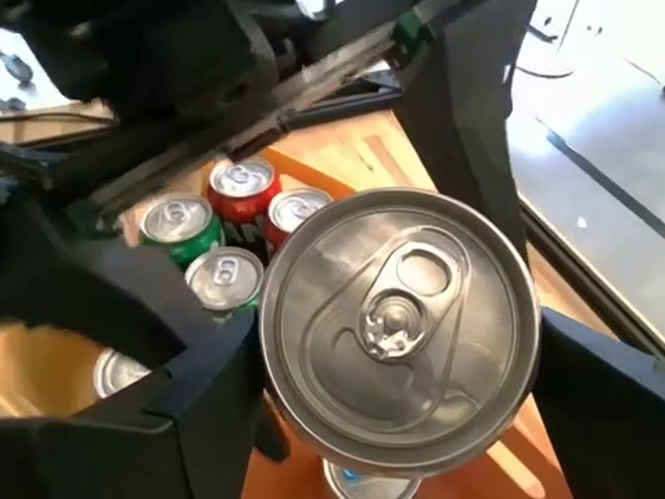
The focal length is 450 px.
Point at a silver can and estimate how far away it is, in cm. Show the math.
Pixel: (399, 312)
Edges: (261, 333), (538, 333)
Apparent span = 538 - 261 = 277 px
Physical span ~ 5.6 cm
Distance from the camera = focal length * physical span / apparent span = 450 * 5.6 / 277 = 9.1 cm
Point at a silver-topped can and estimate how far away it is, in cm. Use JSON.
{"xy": [225, 275], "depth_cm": 31.5}
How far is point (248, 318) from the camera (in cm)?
9.7
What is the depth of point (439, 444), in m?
0.087
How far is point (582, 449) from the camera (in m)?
0.077
